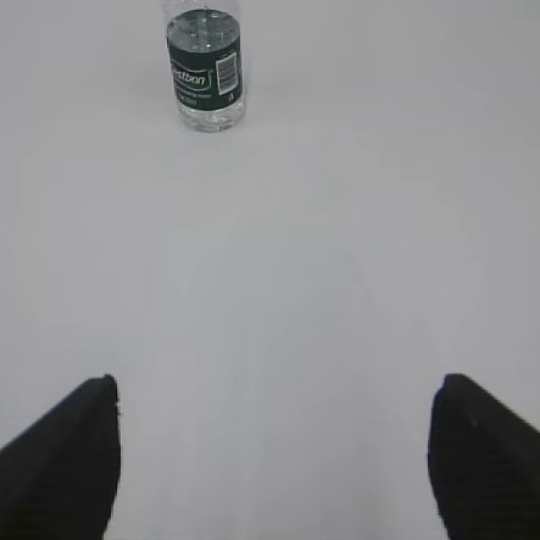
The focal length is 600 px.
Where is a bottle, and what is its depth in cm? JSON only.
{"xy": [204, 27], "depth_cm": 44.2}
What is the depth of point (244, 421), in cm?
35.5
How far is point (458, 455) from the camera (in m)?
0.103
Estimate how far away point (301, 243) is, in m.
0.439
